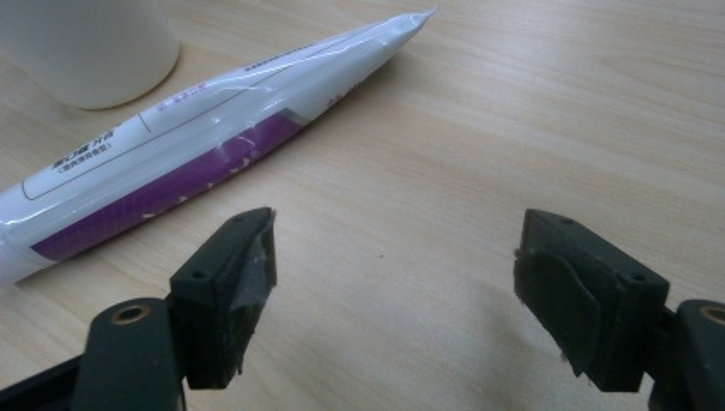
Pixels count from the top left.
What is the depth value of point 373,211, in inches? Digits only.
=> 5.6
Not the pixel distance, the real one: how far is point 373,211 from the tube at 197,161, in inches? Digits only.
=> 2.8
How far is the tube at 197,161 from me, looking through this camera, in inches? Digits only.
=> 5.6
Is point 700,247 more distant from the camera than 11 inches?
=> nope
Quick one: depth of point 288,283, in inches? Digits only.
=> 5.1
